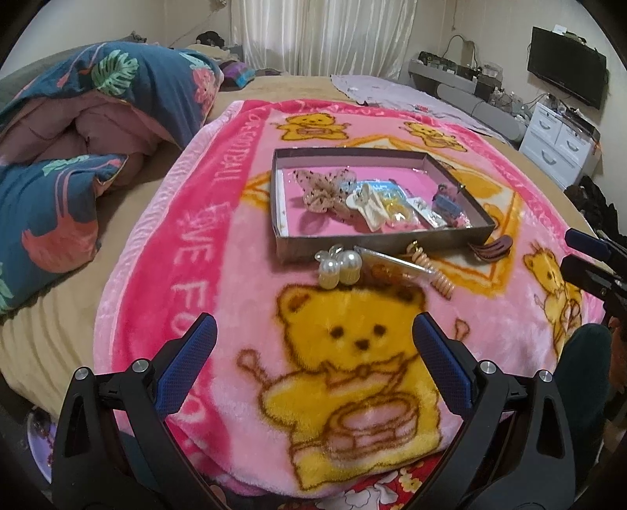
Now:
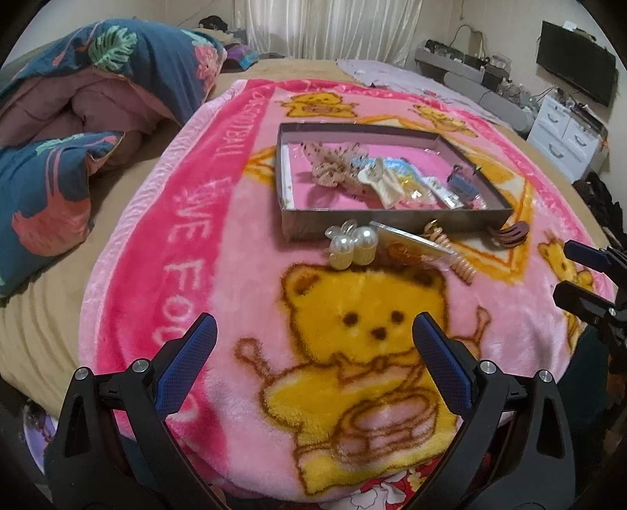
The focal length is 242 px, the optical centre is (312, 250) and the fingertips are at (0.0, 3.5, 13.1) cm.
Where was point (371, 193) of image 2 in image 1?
[359, 217]
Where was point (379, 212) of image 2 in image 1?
[363, 236]
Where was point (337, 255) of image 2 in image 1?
[325, 276]
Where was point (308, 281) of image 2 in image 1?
[300, 300]
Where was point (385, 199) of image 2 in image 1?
[371, 222]
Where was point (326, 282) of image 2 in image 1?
[315, 300]
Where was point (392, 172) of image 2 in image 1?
[379, 196]
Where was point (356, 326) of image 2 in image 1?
[342, 338]
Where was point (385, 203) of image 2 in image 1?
[372, 225]
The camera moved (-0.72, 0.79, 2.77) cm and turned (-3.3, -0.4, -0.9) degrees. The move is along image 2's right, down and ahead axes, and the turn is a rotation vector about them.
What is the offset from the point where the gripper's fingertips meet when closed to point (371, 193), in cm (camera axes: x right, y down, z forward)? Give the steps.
Same point in image 1: (359, 217)
Lens distortion: too large to triangulate
Estimated depth ≈ 27.3 cm
Right of the camera ≈ 6.9 cm
Down from the camera ≈ -6.6 cm
From the fingertips = (right, down, depth) − fingertips = (6.9, -6.6, 27.3) − (0.0, 3.5, 13.1) = (6.9, -10.1, 14.2) cm
If I closed now, would that point be between the fingertips? no
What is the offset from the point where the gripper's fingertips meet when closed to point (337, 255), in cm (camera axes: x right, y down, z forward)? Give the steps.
Same point in image 1: (325, 276)
Lens distortion: small
Without the rotation = (325, 276) rotated by (3.3, 0.4, 0.9) degrees = (326, 262)
Disparity in x = 326 − 337 = -11 px
Pixels from centre = 326 − 312 = 14 px
Depth = (focal length × move right − pixels from centre × move ahead) / disparity = (242 × (-0.72) − 14 × 2.77) / (-11) = (-174.24 − 38.78) / (-11) = -213.02 / (-11) = 19.4 cm
Right of the camera = (x − centre x) × depth / focal length = (337 − 312) × 19.4 / 242 = 2.0 cm
Down from the camera = (y − centre y) × depth / focal length = (255 − 250) × 19.4 / 242 = 0.4 cm
From the fingertips = (right, down, depth) − fingertips = (2.0, 0.4, 19.4) − (0.0, 3.5, 13.1) = (2.0, -3.1, 6.3) cm
If I closed now, would that point be between the fingertips? no
